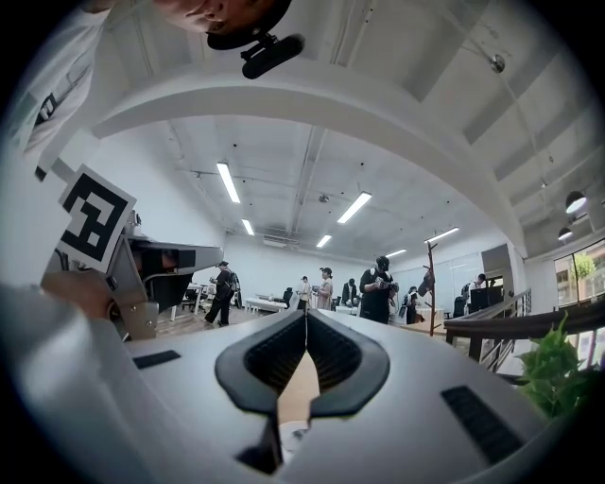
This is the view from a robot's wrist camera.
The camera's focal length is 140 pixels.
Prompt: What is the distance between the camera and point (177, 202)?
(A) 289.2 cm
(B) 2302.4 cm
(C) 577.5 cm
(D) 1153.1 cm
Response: (A)

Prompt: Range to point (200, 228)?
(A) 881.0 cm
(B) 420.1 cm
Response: (B)

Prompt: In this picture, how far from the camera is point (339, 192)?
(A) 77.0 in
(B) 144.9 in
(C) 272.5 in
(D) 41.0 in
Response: (B)

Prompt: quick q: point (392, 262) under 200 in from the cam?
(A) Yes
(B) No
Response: (B)

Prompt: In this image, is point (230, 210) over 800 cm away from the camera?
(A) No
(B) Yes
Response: (A)

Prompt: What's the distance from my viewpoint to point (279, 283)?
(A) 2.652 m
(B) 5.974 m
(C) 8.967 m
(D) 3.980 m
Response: (B)

